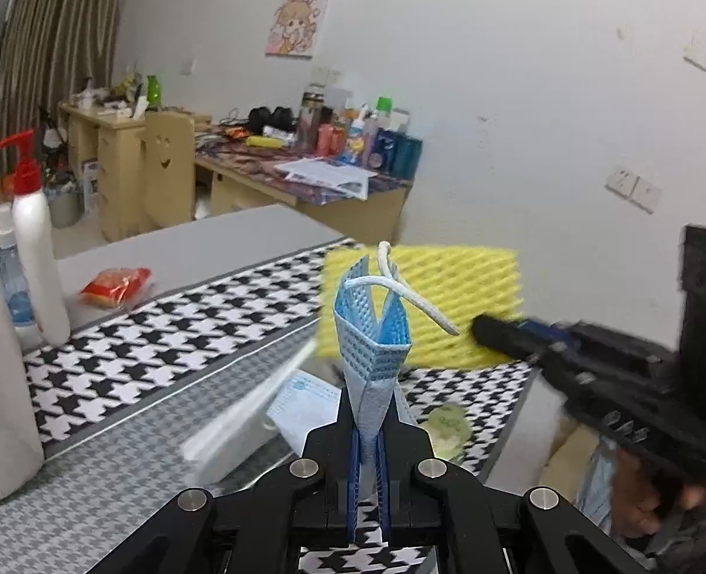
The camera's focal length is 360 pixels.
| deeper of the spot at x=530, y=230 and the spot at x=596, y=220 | the spot at x=530, y=230 |
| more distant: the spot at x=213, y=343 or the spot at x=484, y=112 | the spot at x=484, y=112 |
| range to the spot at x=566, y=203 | 941 mm |
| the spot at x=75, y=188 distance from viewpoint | 1760 mm |
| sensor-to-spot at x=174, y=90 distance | 1867 mm |
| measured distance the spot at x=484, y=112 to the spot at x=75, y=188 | 2322 mm |
